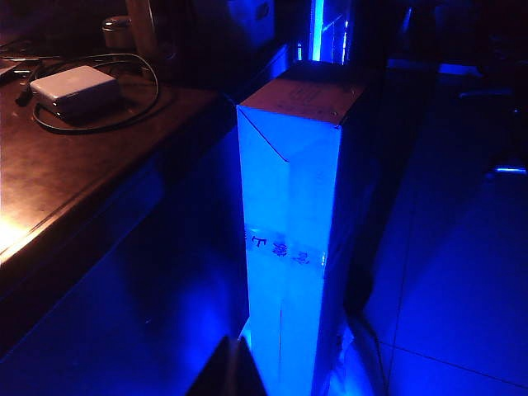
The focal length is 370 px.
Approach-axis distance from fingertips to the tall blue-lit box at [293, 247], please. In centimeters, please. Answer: 30.2 centimeters
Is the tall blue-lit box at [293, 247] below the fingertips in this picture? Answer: no
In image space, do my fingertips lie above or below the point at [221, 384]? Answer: above
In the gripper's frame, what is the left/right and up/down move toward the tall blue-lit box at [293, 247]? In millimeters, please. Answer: 33 millimeters right / 215 millimeters down
